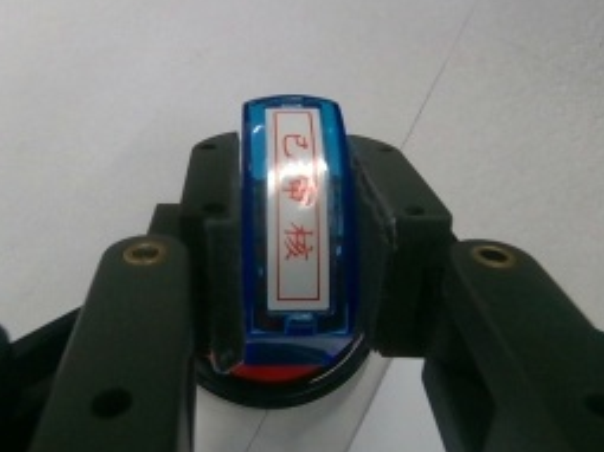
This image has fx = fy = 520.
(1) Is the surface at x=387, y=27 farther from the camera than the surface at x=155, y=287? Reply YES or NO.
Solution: YES.
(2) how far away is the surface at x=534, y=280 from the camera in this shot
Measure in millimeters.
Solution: 76
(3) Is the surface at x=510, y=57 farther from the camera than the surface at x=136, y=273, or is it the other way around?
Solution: surface at x=510, y=57
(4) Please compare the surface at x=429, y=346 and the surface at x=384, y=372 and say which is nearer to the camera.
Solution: surface at x=429, y=346
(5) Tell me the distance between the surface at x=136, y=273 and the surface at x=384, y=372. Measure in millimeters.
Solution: 107
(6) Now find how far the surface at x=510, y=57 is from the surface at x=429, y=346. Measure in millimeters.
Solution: 180
